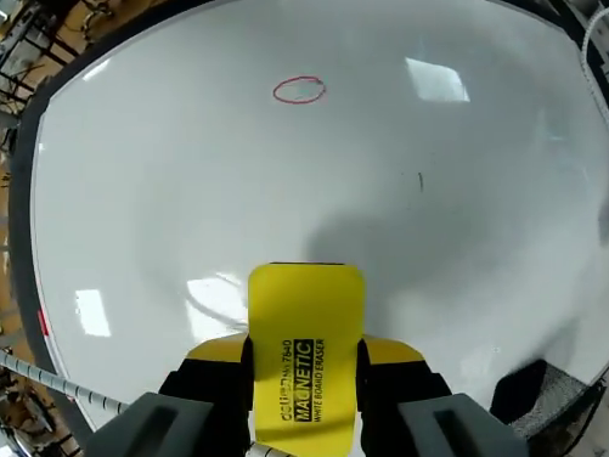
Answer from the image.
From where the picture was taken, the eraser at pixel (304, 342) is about 9.2 cm away.
